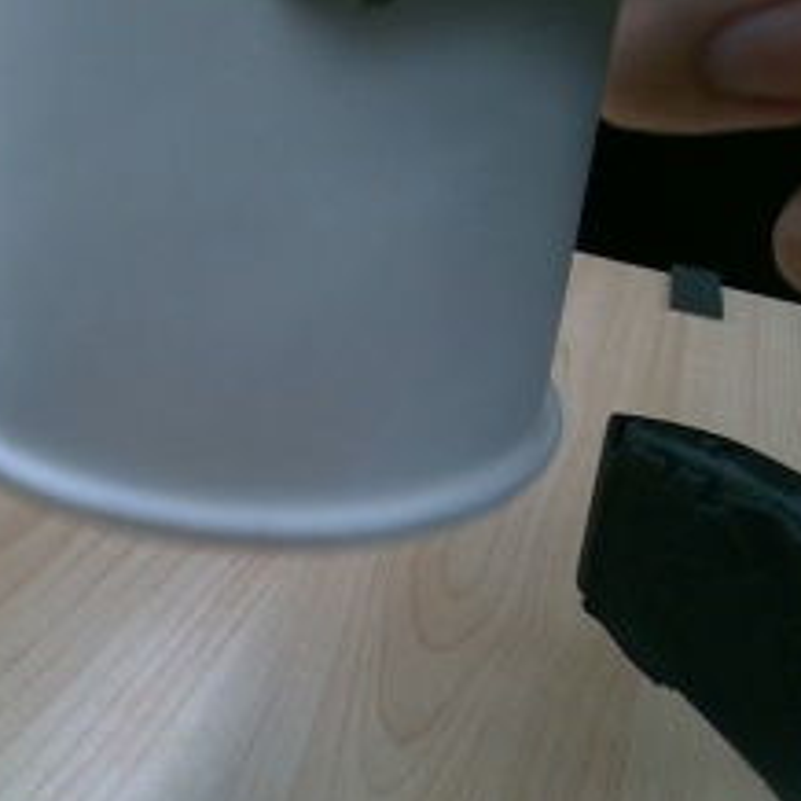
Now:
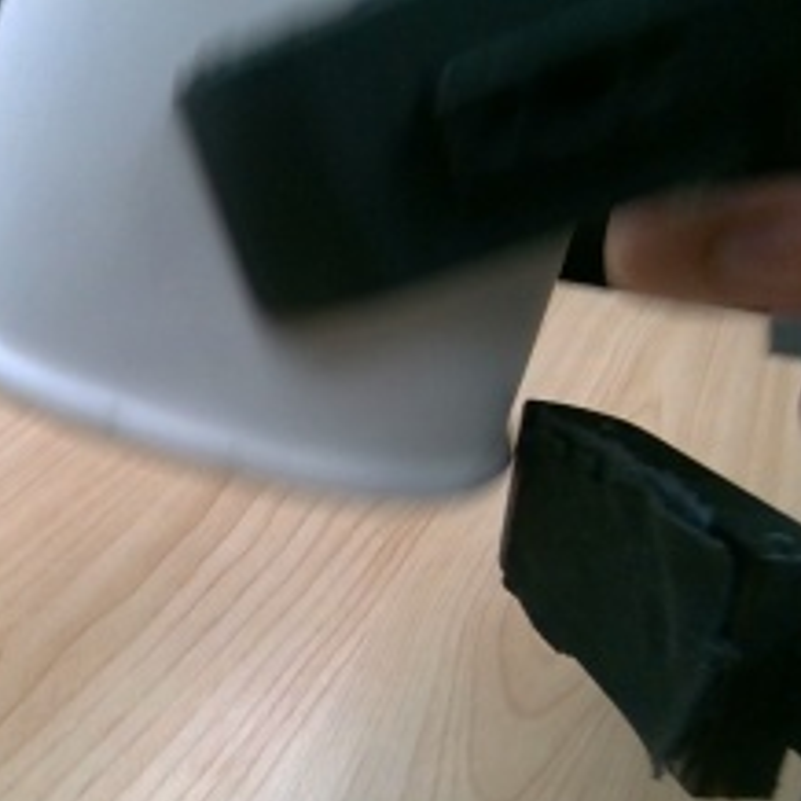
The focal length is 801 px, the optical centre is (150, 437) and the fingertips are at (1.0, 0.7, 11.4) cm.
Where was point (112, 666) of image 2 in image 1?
[17, 596]
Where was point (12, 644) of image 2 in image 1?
out of view
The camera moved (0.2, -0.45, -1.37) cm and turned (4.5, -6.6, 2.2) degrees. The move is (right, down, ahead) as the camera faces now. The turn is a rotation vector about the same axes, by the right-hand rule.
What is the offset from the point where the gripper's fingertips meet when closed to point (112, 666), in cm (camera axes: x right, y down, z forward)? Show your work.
In image 1: (17, 596)
Lens distortion: small
With the camera's turn undone = (17, 596) rotated by (-4.5, 6.6, -2.2) degrees = (116, 664)
Parallax in x = 116 - 112 = 4 px, too small to triangulate
Depth by eye ≈ 22.4 cm
Right of the camera = (x - centre x) × depth / focal length = (112 - 150) × 22.4 / 801 = -1.1 cm
Down from the camera = (y - centre y) × depth / focal length = (666 - 437) × 22.4 / 801 = 6.4 cm
From the fingertips = (right, down, depth) - fingertips = (-1.1, 6.4, 22.4) - (1.0, 0.7, 11.4) = (-2.1, 5.7, 11.0) cm
Between the fingers? no
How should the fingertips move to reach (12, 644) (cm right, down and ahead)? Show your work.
In image 1: out of view, so can't triangulate
Depth by eye ≈ 23.3 cm
Right of the camera = (x - centre x) × depth / focal length = (12 - 150) × 23.3 / 801 = -4.0 cm
Down from the camera = (y - centre y) × depth / focal length = (644 - 437) × 23.3 / 801 = 6.0 cm
From the fingertips = (right, down, depth) - fingertips = (-4.0, 6.0, 23.3) - (1.0, 0.7, 11.4) = (-5.0, 5.3, 11.9) cm
Between the fingers? no
